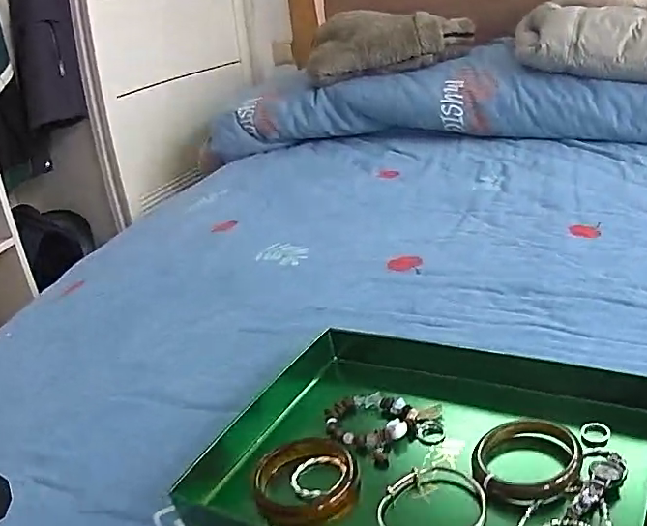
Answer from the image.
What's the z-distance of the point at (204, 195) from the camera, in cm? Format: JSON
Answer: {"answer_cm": 124}
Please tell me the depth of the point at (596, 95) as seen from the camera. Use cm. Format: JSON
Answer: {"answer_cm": 116}
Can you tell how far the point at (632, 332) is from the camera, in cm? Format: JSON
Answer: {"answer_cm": 51}
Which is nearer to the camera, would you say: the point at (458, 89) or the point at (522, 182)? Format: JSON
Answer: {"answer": "point at (522, 182)"}
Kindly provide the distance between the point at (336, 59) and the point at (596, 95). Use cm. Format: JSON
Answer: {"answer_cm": 61}
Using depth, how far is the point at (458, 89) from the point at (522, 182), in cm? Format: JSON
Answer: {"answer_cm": 42}
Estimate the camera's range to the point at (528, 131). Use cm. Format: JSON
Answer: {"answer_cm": 123}
